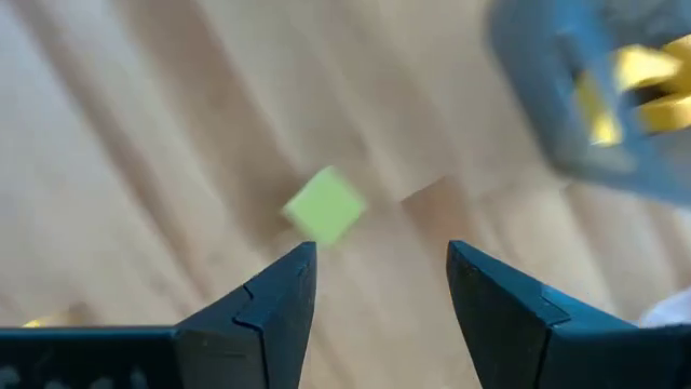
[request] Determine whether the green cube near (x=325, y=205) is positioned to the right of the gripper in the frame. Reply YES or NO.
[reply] NO
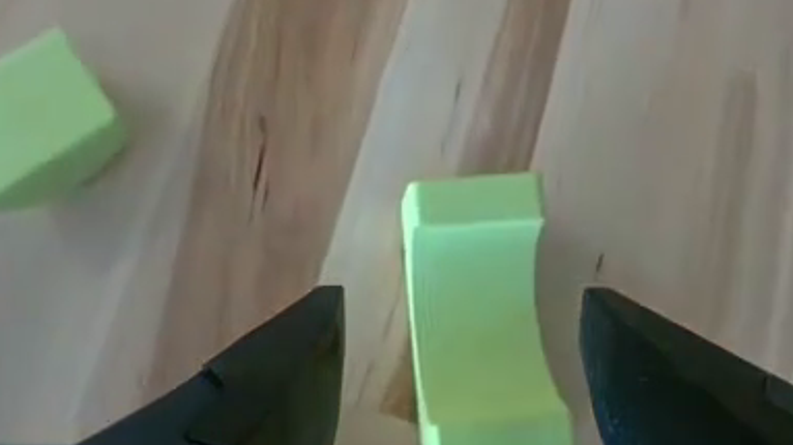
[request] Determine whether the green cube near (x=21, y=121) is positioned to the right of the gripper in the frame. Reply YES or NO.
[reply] NO
